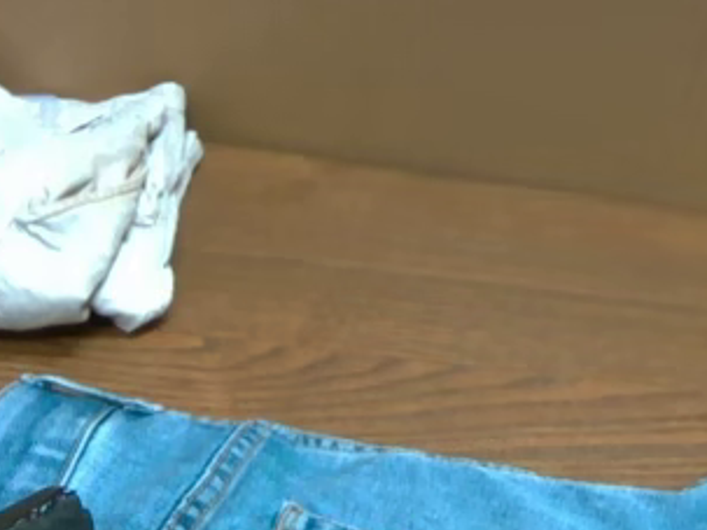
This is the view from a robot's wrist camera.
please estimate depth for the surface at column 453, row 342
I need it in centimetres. Maybe 42.0 centimetres.
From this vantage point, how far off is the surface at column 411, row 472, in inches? 12.4 inches from the camera.
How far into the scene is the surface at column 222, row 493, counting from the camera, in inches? Estimated at 11.9 inches.
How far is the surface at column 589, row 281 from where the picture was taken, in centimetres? The camera is 49.0 centimetres from the surface at column 589, row 281.
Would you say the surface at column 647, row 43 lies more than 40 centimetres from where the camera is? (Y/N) Y.
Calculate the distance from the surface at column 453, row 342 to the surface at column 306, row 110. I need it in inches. Looks like 10.4 inches.
